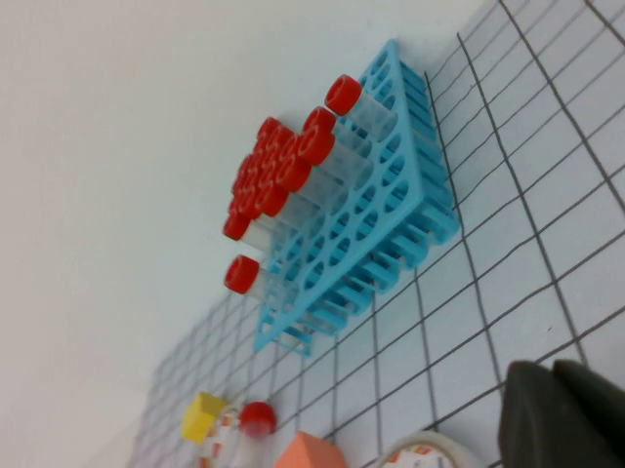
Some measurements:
Of the spot at pixel (146, 111) and the rack at (387, 220), which has the smaller depth?
rack at (387, 220)
From the camera's viewpoint, is the spot at pixel (615, 113) closer in than the spot at pixel (235, 52)?
Yes.
Tell me if the spot at pixel (37, 344) is farther away than the spot at pixel (612, 73).
Yes.
What's farther from the viewpoint: the spot at pixel (518, 423) or the spot at pixel (176, 444)?
spot at pixel (176, 444)
